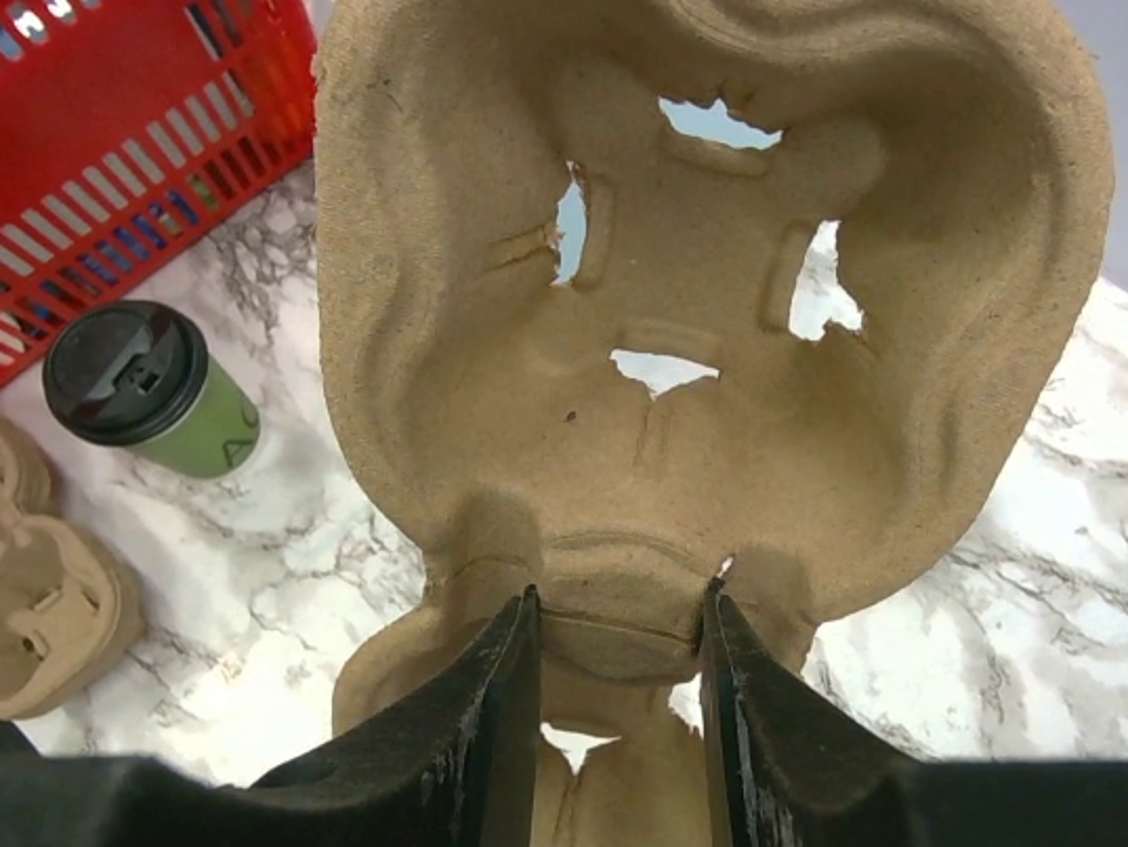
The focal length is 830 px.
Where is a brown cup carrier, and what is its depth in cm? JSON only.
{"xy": [832, 463], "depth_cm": 14.7}
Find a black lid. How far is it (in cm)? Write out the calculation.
Position in the image: (122, 373)
Edges: (45, 373), (206, 373)
Size in pixels = 206 - 45 = 161 px
True size: about 8.7 cm
Distance = focal length * true size / size in pixels = 830 * 8.7 / 161 = 44.9 cm
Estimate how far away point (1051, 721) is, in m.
0.489
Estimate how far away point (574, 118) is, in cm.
12.8
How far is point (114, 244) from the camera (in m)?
0.572
